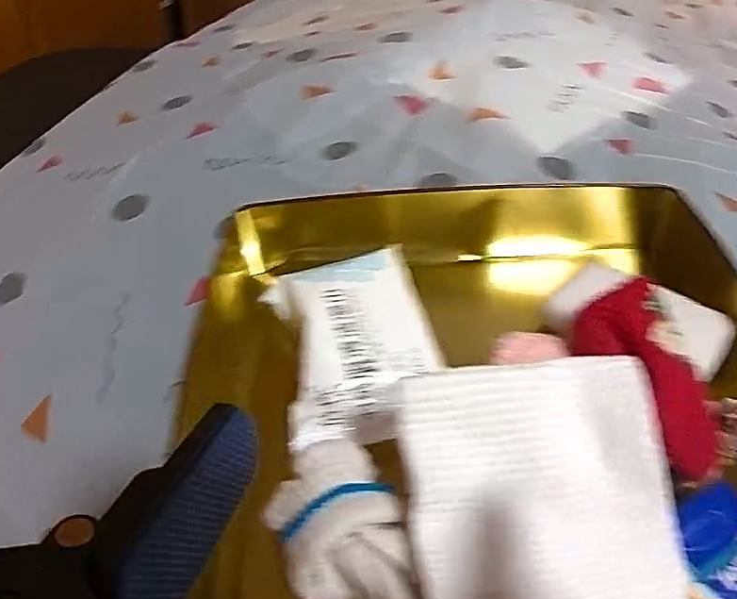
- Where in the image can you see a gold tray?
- (457,206)
